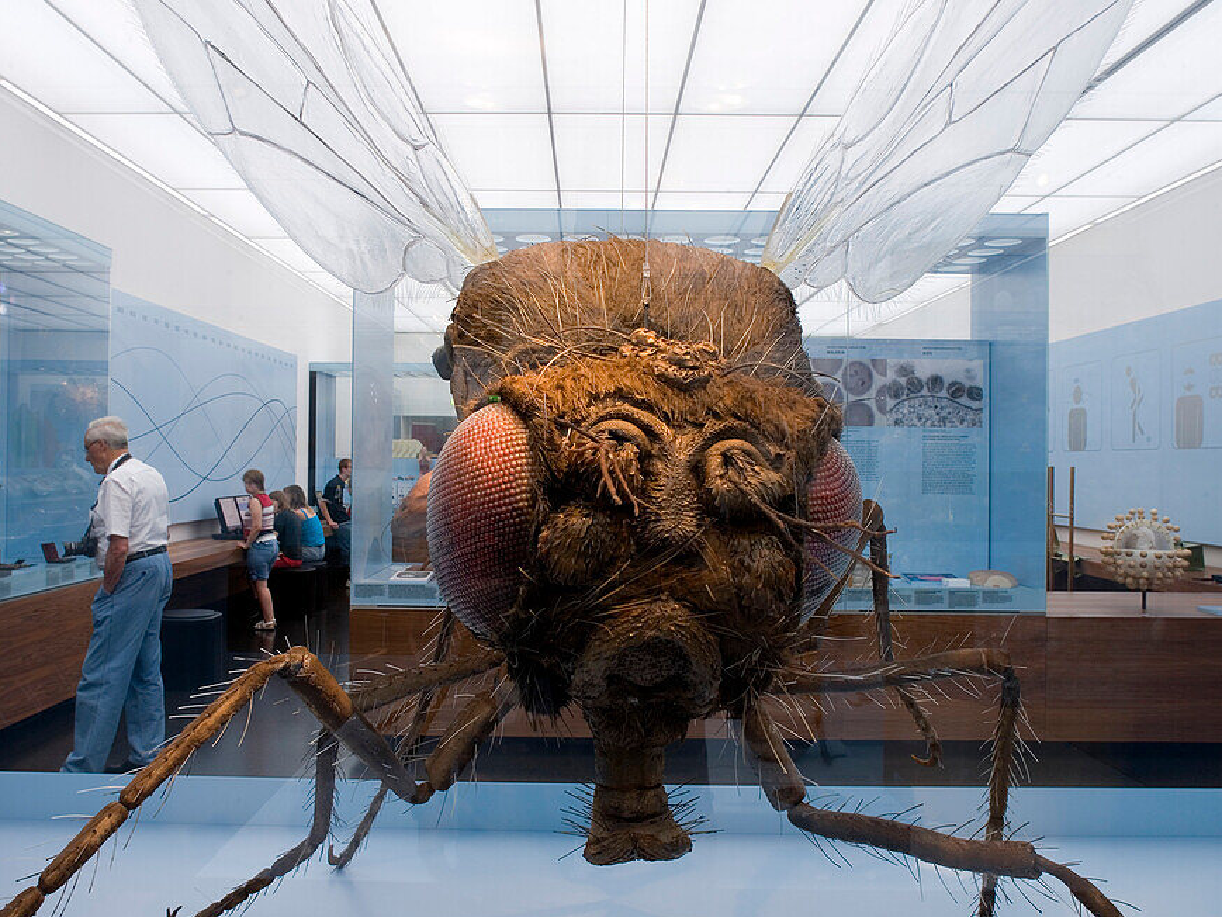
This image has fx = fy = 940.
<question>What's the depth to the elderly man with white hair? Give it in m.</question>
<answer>4.05 m</answer>
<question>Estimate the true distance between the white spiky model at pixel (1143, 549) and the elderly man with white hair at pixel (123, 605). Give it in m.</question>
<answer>4.41 m</answer>
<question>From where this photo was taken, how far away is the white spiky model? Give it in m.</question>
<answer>4.06 m</answer>
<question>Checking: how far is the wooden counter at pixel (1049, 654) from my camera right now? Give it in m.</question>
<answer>4.02 m</answer>
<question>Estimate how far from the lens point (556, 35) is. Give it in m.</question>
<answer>3.69 m</answer>
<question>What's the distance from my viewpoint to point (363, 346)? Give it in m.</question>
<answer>3.76 m</answer>
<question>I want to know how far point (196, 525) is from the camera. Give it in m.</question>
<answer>4.13 m</answer>
